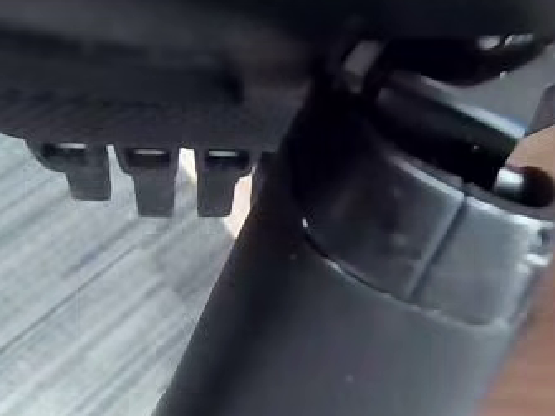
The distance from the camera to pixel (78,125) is seventy-eight millimetres.
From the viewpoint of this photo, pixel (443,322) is forty-nine millimetres away.
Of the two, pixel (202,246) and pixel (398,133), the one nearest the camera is pixel (398,133).
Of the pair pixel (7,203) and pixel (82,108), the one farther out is pixel (7,203).
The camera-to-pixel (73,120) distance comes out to seventy-five millimetres.
